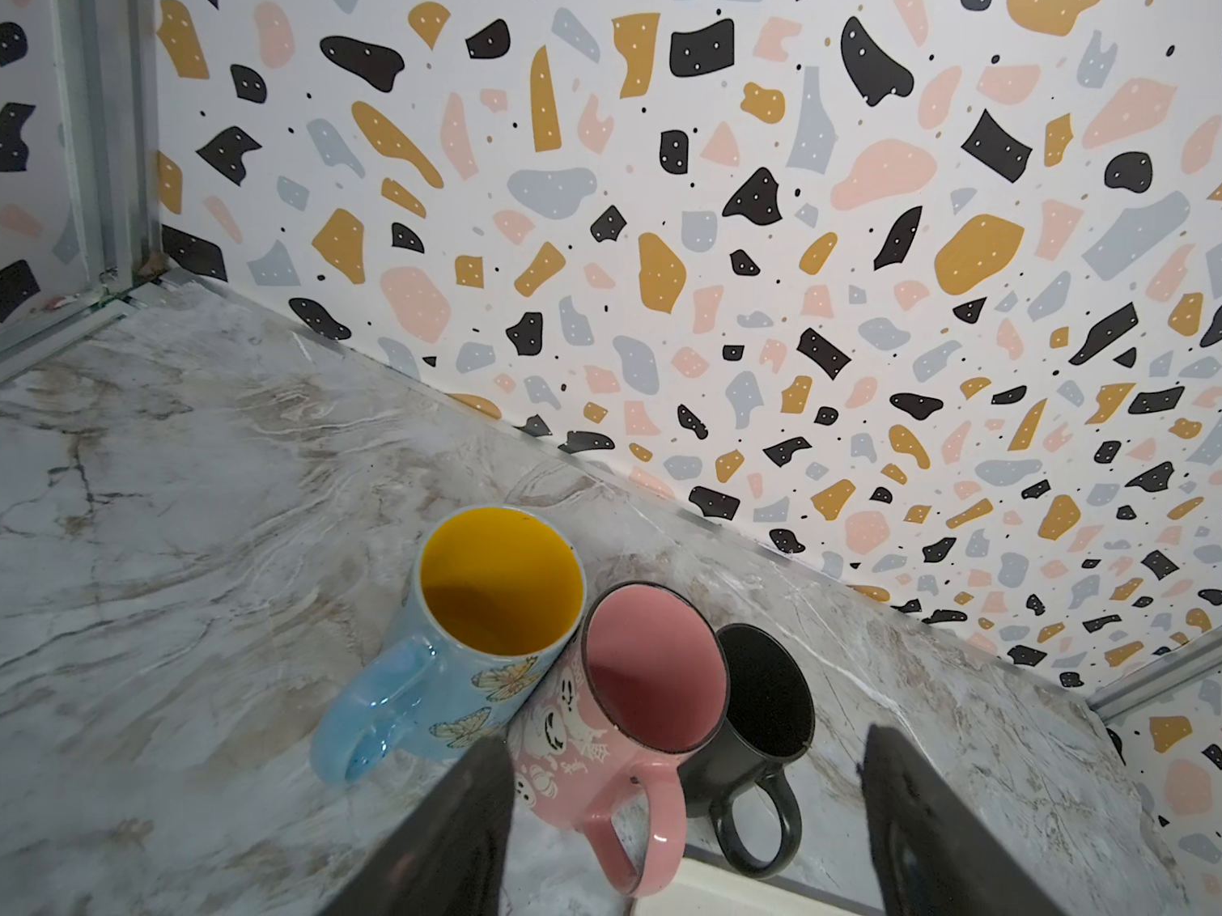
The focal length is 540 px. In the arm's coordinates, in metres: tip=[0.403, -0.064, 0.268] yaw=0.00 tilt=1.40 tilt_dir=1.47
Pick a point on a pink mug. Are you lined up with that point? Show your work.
Pink mug: at (638, 702)
Spot straight below the gripper: below the image
Offset right in the image: about 0.088 m
Offset up in the image: about 0.140 m
Image right, in the arm's axes = (cos(yaw), sin(yaw)) = (cos(0.00), sin(0.00)) = (1.000, 0.000)
Image up, in the arm's axes = (-sin(yaw), cos(yaw)) = (0.000, 1.000)
Move = offset right * image right + offset up * image up = 0.088 * (1.000, 0.000) + 0.140 * (0.000, 1.000) = (0.088, 0.140) m
Goal = tip + move = (0.403, -0.064) + (0.088, 0.140) = (0.491, 0.076) m
Distance to move = sqrt(0.088^2 + 0.140^2) = 0.165 m
Lined up (within 0.02 m)? 0.165 >= 0.02, so no
